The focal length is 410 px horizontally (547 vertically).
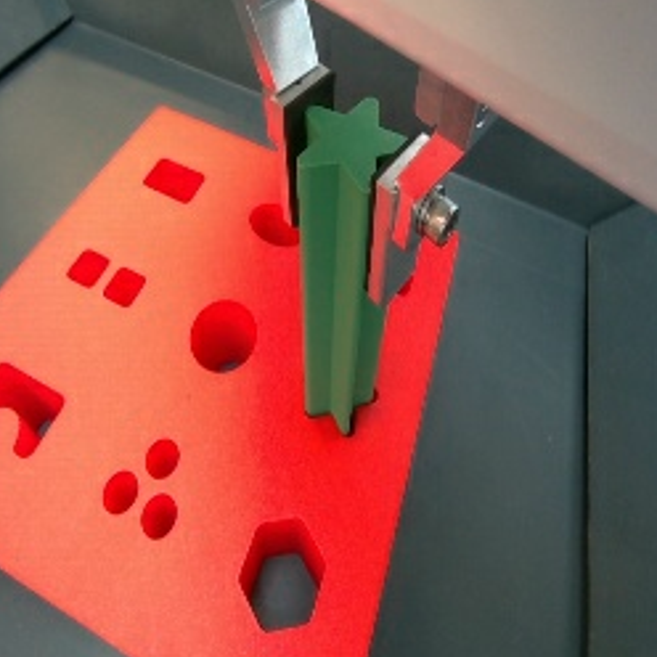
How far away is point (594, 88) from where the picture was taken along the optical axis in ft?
0.201

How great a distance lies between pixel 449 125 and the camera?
0.332 feet

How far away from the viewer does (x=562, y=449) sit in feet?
0.879

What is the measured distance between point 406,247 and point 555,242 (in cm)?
29.5

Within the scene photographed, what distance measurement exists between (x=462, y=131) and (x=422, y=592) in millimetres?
190

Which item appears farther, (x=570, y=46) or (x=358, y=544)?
(x=358, y=544)

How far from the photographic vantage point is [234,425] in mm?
200

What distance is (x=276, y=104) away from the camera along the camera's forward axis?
0.410 feet

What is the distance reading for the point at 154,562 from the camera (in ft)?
0.558

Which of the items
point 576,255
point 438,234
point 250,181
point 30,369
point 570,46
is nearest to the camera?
point 570,46

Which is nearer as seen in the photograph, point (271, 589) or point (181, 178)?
point (271, 589)

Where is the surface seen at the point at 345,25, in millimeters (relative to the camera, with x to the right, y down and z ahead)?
(14, -190, 342)

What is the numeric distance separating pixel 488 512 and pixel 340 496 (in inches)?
4.25

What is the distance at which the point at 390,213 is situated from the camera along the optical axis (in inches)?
4.43

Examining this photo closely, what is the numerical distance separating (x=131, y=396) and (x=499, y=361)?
23.7 centimetres

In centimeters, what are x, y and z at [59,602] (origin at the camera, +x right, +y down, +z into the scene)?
(-10.6, 8.1, 16.1)

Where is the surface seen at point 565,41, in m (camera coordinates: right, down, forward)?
(0.035, -0.032, 0.061)

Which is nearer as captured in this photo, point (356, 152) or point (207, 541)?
point (356, 152)

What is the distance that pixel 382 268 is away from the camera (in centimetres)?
12.6

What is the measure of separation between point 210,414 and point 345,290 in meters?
0.093

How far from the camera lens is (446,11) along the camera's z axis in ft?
0.237

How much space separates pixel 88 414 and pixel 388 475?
0.474ft

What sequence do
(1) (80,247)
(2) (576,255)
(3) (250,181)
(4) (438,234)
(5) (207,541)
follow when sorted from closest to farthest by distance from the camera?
(4) (438,234) → (5) (207,541) → (1) (80,247) → (3) (250,181) → (2) (576,255)
